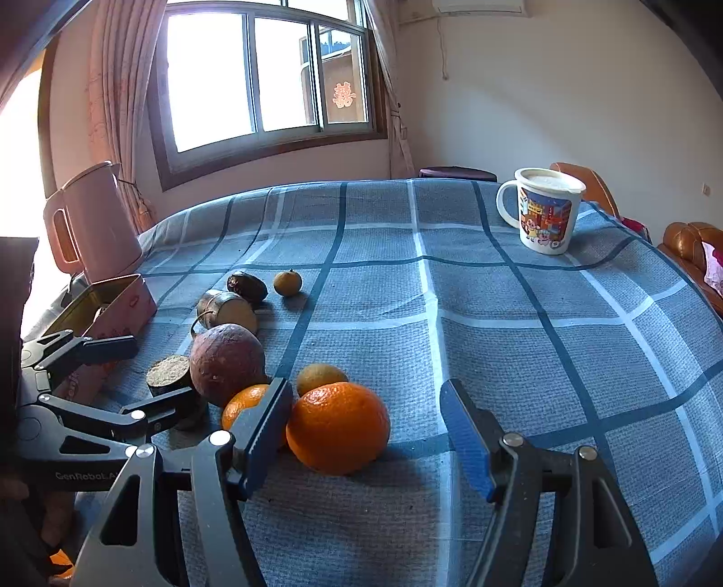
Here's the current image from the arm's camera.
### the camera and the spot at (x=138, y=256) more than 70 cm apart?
Nope.

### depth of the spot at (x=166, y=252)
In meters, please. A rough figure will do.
0.42 m.

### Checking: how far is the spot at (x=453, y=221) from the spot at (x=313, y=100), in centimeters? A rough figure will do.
176 cm.

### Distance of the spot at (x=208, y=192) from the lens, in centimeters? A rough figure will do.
109 cm.

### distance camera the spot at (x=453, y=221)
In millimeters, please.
367 mm.

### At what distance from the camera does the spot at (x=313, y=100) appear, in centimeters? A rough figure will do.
146 cm.

